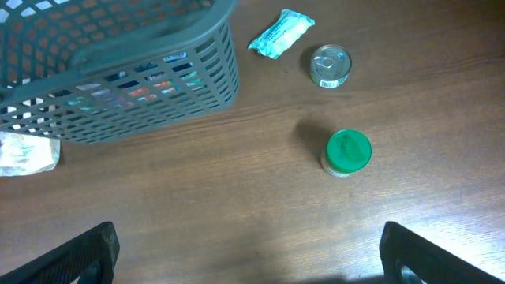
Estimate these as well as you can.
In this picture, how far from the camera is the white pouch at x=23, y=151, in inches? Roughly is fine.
22 in.

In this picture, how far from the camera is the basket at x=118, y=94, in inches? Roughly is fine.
13 in.

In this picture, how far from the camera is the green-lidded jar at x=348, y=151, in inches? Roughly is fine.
15 in.

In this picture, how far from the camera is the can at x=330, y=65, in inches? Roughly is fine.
19 in.

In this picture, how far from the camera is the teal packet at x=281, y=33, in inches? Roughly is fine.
20 in.

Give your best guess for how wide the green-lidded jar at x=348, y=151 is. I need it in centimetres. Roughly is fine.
7 cm.

